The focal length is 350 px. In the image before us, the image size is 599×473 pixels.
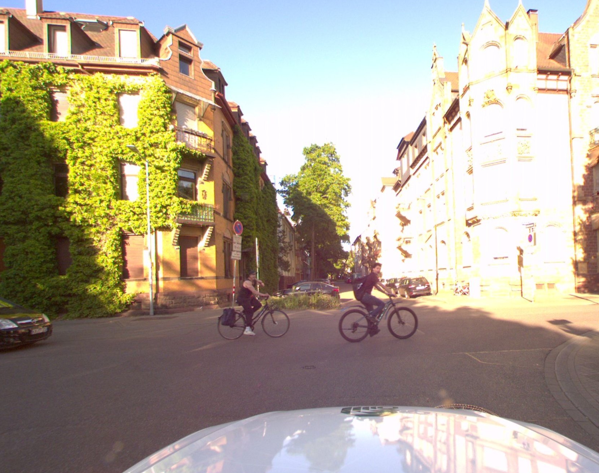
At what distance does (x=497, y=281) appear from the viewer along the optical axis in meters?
17.7

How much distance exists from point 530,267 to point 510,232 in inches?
85.0

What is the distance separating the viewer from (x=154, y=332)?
11802 mm

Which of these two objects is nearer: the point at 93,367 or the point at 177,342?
the point at 93,367

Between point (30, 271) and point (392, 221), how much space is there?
1649 inches

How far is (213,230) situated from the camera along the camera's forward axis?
19683mm

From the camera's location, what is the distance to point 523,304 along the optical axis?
14.0 m

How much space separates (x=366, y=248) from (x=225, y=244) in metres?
58.5

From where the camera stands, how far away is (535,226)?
14.5 metres

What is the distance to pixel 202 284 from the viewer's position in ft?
62.8

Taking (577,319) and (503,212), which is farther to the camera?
(503,212)

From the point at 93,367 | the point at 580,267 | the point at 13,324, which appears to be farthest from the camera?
the point at 580,267

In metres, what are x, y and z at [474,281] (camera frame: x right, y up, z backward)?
(10.33, -2.52, -18.95)

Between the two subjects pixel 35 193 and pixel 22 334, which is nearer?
pixel 22 334

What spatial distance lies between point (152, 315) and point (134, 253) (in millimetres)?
3079

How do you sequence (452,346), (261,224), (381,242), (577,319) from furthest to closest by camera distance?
(381,242) → (261,224) → (577,319) → (452,346)

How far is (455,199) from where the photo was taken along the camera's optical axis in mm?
23112

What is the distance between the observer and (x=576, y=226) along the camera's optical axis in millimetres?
17240

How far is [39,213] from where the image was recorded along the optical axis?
18.0 meters

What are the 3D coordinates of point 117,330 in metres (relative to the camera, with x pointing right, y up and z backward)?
(-6.17, -3.31, -13.47)

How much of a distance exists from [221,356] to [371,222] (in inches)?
2463

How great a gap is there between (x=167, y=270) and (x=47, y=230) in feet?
16.9

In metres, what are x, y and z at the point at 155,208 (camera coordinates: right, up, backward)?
(-6.41, 1.20, -18.08)
